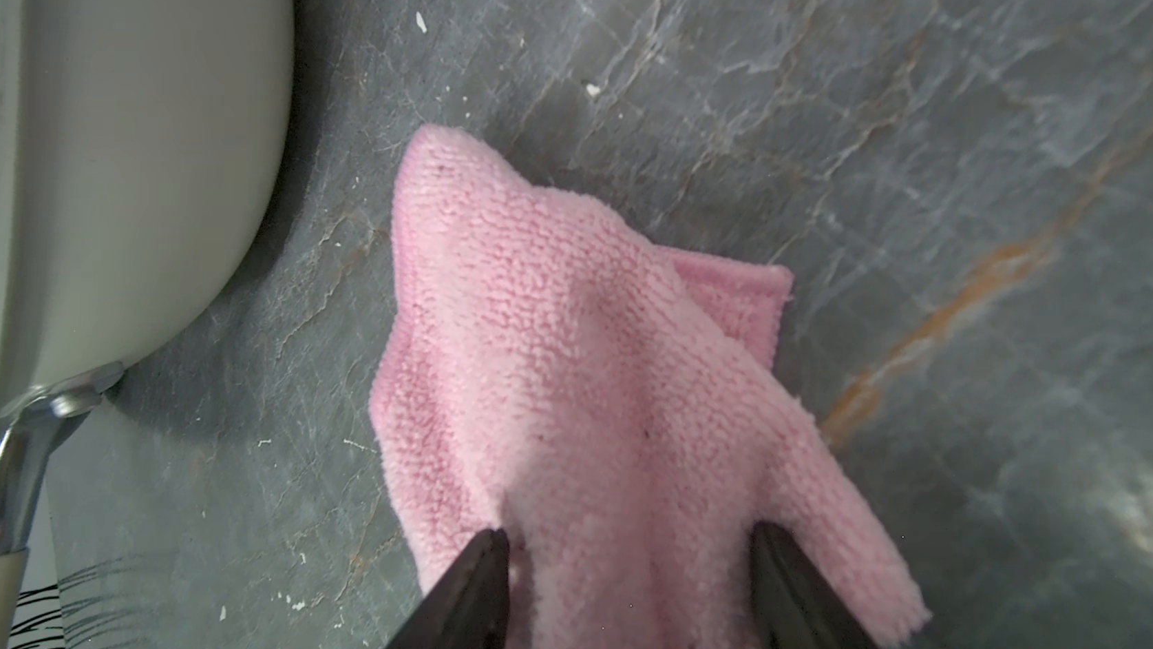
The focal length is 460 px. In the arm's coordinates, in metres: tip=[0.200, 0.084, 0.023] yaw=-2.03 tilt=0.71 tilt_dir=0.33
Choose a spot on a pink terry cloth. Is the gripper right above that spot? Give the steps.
Pink terry cloth: at (585, 415)
Spot straight below the gripper: (633, 550)
Error right in the picture ≈ -0.005 m
Error up in the picture ≈ 0.026 m
Picture right, in the arm's axes = (cos(yaw), sin(yaw)) = (cos(-2.03), sin(-2.03)) = (-0.443, -0.896)
Picture up, in the arm's axes = (-sin(yaw), cos(yaw)) = (0.896, -0.443)
Move = error right * picture right + error up * picture up = -0.005 * (-0.443, -0.896) + 0.026 * (0.896, -0.443) = (0.026, -0.007) m
Goal = tip + move = (0.200, 0.084) + (0.026, -0.007) = (0.226, 0.077) m
Length of the move = sqrt(0.026^2 + (-0.007)^2) = 0.027 m
Lined up (within 0.02 m)? 0.027 >= 0.02, so no
